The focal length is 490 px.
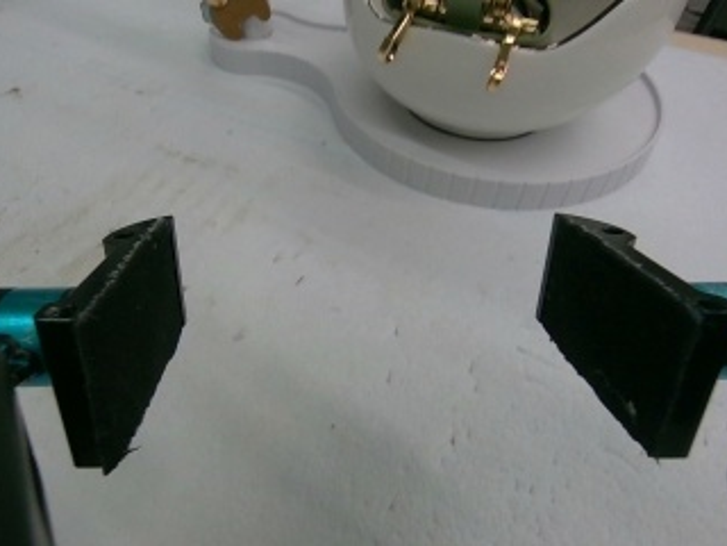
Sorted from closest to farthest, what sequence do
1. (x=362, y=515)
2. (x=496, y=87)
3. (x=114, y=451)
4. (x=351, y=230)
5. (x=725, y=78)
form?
(x=114, y=451), (x=362, y=515), (x=496, y=87), (x=351, y=230), (x=725, y=78)

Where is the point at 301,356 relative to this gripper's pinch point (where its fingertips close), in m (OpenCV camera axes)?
(-0.021, 0.020, 0.058)

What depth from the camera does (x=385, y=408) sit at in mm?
161

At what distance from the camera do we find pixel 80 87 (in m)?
0.272

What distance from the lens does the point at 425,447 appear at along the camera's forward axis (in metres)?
0.154

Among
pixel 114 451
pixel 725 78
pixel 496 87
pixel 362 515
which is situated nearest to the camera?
pixel 114 451

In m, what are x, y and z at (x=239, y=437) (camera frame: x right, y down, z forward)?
(-0.039, 0.051, 0.151)

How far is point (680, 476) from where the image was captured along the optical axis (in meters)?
0.154

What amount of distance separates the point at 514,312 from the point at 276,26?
8.85 inches

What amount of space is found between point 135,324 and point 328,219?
0.137 m

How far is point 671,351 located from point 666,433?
0.53 inches

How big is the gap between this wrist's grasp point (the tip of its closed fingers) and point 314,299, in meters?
0.076

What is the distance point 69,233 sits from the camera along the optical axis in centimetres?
19.9

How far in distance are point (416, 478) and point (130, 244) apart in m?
0.107

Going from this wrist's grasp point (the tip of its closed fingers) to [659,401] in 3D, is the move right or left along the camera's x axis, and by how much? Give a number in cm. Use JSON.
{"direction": "right", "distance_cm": 4.7}

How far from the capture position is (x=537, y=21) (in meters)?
0.170

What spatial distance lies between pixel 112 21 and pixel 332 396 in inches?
12.49

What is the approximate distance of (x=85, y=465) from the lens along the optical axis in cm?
7.1

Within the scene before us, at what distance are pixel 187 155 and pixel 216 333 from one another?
0.346ft

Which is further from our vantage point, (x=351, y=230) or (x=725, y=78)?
(x=725, y=78)

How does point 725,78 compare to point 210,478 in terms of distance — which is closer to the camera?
point 210,478

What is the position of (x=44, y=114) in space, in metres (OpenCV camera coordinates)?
(-0.174, -0.086, 0.254)

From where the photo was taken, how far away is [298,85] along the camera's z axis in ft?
0.914

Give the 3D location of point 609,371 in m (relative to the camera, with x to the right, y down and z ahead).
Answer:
(0.043, 0.018, 0.091)

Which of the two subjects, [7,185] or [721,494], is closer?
[721,494]

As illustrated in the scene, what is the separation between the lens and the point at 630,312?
0.283 feet

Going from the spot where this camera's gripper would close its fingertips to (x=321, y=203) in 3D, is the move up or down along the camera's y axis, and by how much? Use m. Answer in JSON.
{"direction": "up", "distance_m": 0.039}
